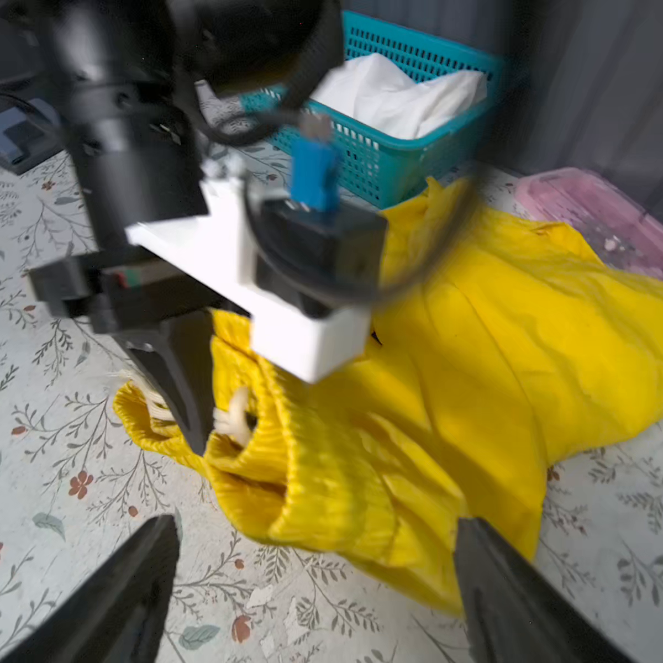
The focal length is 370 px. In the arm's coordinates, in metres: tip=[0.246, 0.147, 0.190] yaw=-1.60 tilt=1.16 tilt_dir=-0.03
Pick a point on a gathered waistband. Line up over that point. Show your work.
Gathered waistband: at (321, 459)
Spot straight below the gripper: (317, 609)
Offset right in the image ≈ -0.001 m
Offset up in the image ≈ 0.025 m
Image right, in the arm's axes = (cos(yaw), sin(yaw)) = (cos(-1.60), sin(-1.60)) = (-0.029, -1.000)
Image up, in the arm's axes = (-sin(yaw), cos(yaw)) = (1.000, -0.029)
Move = offset right × image right + offset up × image up = -0.001 × (-0.029, -1.000) + 0.025 × (1.000, -0.029) = (0.025, 0.000) m
Goal = tip + move = (0.246, 0.147) + (0.025, 0.000) = (0.271, 0.147) m
Distance to move = √(0.025² + 0.000²) = 0.025 m
Lined up before moving (within 0.02 m)? 0.025 ≥ 0.02, so no
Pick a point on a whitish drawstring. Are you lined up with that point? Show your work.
Whitish drawstring: at (238, 412)
Spot straight below the gripper: (317, 609)
Offset right in the image ≈ -0.036 m
Offset up in the image ≈ 0.051 m
Image right, in the arm's axes = (cos(yaw), sin(yaw)) = (cos(-1.60), sin(-1.60)) = (-0.029, -1.000)
Image up, in the arm's axes = (-sin(yaw), cos(yaw)) = (1.000, -0.029)
Move = offset right × image right + offset up × image up = -0.036 × (-0.029, -1.000) + 0.051 × (1.000, -0.029) = (0.052, 0.035) m
Goal = tip + move = (0.246, 0.147) + (0.052, 0.035) = (0.298, 0.182) m
Distance to move = √(0.052² + 0.035²) = 0.063 m
Lined up (within 0.02 m)? 0.063 ≥ 0.02, so no
